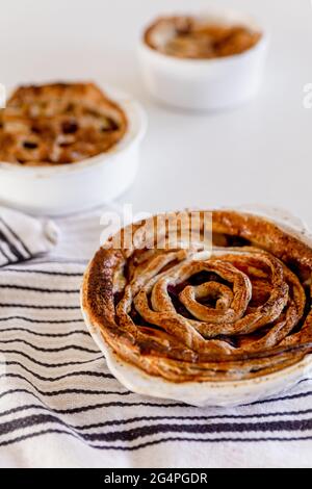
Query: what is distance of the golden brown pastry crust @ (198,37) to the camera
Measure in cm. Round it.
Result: Roughly 104 cm
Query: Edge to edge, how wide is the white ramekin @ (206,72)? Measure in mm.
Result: Roughly 100 mm
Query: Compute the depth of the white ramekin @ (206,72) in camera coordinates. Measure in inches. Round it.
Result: Roughly 39 in
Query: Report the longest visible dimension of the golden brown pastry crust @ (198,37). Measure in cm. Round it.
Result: Roughly 10 cm
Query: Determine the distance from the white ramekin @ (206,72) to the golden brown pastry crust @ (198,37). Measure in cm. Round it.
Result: Roughly 7 cm
